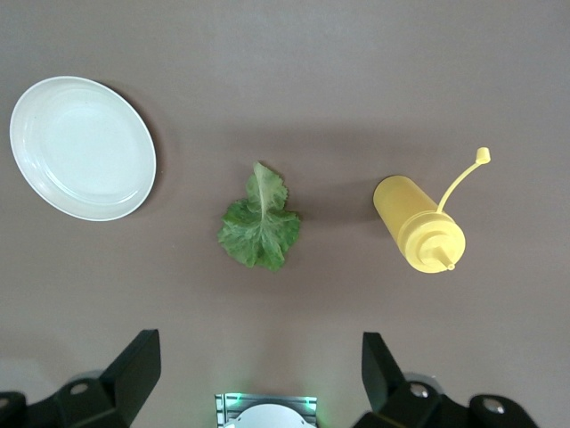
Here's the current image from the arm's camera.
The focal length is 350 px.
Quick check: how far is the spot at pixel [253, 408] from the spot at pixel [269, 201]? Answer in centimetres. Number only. 41.6
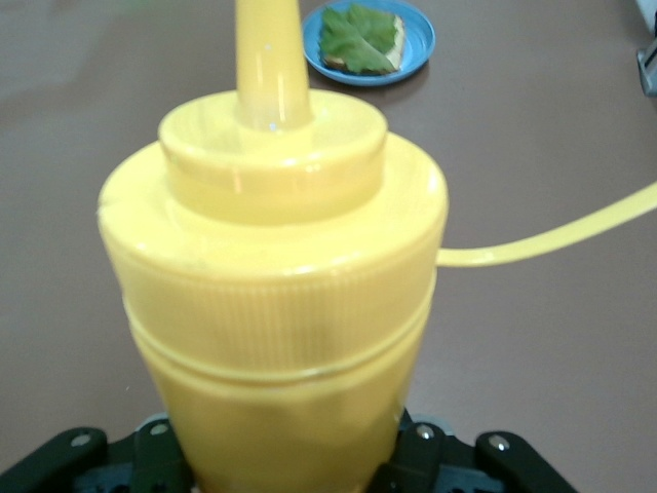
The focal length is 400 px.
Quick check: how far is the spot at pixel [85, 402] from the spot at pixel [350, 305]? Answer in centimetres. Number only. 40.2
